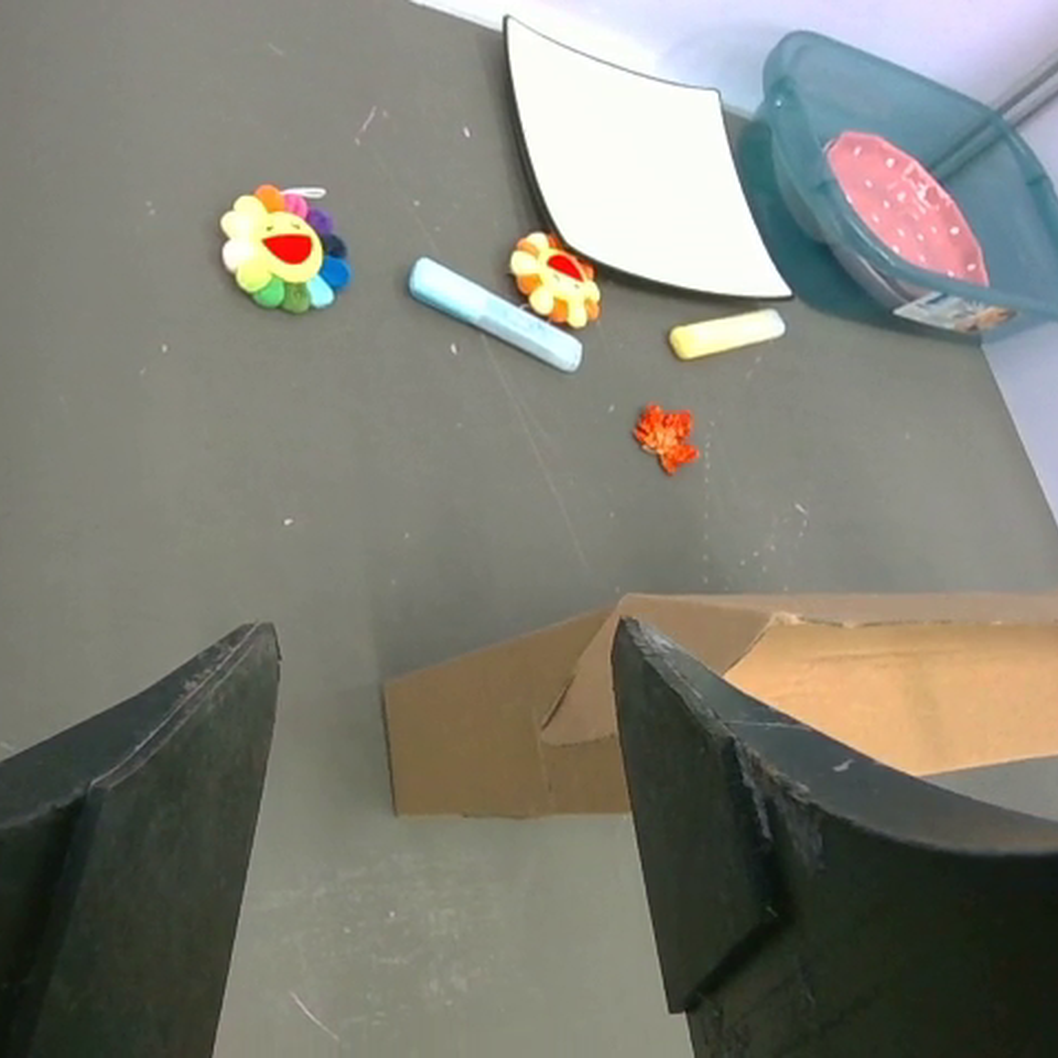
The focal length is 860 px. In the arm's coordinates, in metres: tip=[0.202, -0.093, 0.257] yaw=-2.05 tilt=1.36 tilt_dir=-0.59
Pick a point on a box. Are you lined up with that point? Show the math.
Box: at (933, 684)
Spot straight below the gripper: (179, 823)
Error right in the image ≈ 0.219 m
Error up in the image ≈ 0.037 m
Image right, in the arm's axes = (cos(yaw), sin(yaw)) = (cos(-2.05), sin(-2.05)) = (-0.461, -0.887)
Image up, in the arm's axes = (-sin(yaw), cos(yaw)) = (0.887, -0.461)
Move = error right × image right + error up × image up = 0.219 × (-0.461, -0.887) + 0.037 × (0.887, -0.461) = (-0.068, -0.211) m
Target = tip + move = (0.202, -0.093) + (-0.068, -0.211) = (0.134, -0.304) m
Length of the move = √((-0.068)² + (-0.211)²) = 0.222 m
Lined up (within 0.02 m)? 0.222 ≥ 0.02, so no
